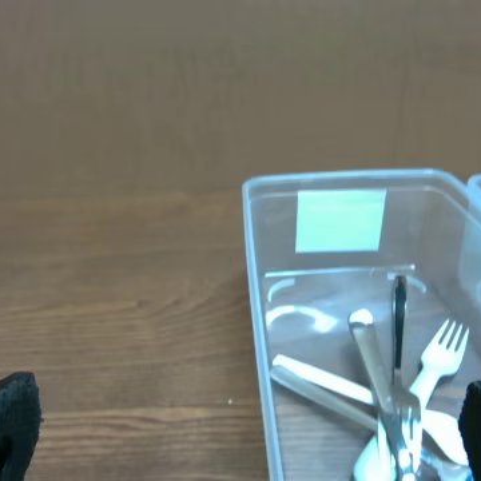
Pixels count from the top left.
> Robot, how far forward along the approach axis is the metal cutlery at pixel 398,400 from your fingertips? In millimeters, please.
137
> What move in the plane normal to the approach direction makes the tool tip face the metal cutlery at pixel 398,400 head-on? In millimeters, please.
96 right, then 144 down
